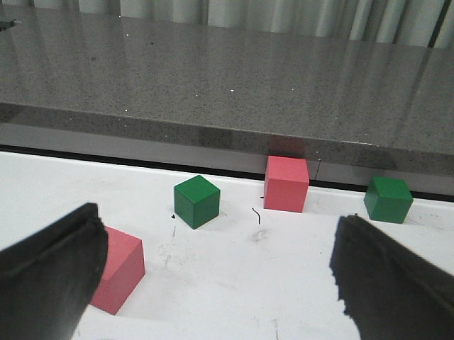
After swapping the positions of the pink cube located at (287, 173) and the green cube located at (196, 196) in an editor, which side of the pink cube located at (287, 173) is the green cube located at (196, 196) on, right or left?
right

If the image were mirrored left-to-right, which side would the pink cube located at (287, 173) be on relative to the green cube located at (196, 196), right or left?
left

